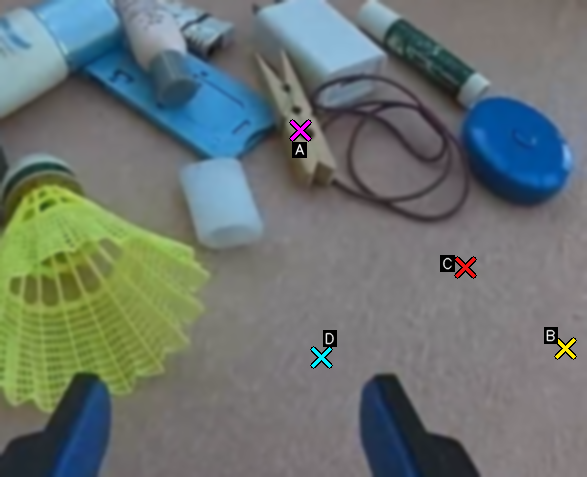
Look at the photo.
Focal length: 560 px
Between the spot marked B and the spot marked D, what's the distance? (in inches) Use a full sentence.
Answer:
In the real scene, the spot marked B and the spot marked D are separated by 3.5 inches, point to point.
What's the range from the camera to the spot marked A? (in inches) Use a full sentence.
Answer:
The camera sees the spot marked A at a depth of 7.8 inches.
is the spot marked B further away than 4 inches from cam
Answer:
yes
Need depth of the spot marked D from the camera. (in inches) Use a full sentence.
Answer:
The camera is separated from the spot marked D by 6.6 inches.
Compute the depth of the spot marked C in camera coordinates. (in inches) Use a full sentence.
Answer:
The z-distance from the camera to the spot marked C is 7.6 inches.
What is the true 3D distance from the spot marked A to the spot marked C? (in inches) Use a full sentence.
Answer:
The vector from the spot marked A to the spot marked C has a length of 3.0 inches.
